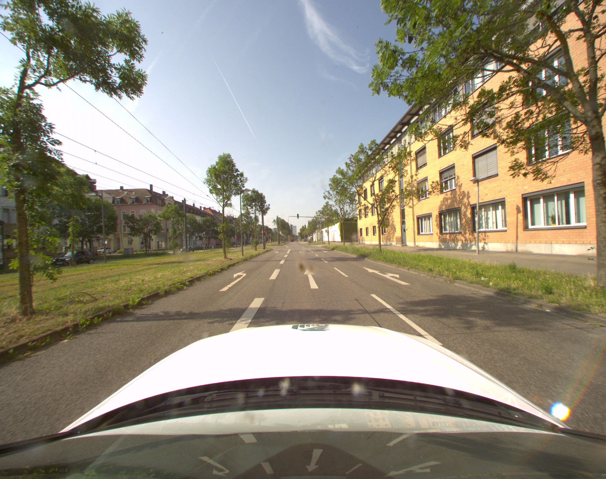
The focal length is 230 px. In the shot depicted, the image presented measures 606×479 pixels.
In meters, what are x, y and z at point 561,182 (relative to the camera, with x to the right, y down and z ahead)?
(12.33, -2.66, 11.00)

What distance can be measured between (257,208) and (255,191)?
234cm

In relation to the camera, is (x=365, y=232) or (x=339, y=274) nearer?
(x=339, y=274)

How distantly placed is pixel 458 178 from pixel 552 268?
13.2m

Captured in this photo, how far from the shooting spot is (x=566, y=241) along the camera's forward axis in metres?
10.9

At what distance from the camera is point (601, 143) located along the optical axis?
15.7ft

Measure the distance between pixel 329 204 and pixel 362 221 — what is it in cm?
1414

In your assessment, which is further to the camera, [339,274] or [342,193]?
[342,193]

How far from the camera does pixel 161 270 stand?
1130cm

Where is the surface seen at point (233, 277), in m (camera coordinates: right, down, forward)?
(-2.97, 1.59, 9.17)

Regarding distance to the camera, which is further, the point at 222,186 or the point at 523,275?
the point at 222,186

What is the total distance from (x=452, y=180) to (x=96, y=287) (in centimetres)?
2513

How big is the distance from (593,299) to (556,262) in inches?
228

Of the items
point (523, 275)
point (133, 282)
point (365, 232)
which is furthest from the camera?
point (365, 232)

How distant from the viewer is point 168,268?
1189 centimetres

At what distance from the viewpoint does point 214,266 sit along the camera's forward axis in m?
11.9

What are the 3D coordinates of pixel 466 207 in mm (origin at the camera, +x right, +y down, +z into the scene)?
(12067, -2316, 17232)

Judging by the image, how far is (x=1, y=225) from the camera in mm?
20212

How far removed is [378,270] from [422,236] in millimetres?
15751

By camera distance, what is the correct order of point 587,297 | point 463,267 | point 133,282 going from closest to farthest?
point 587,297 → point 133,282 → point 463,267

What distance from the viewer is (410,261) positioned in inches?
425

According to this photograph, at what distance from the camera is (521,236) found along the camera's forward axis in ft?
43.1

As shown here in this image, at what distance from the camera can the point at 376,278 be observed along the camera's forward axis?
8.21 meters
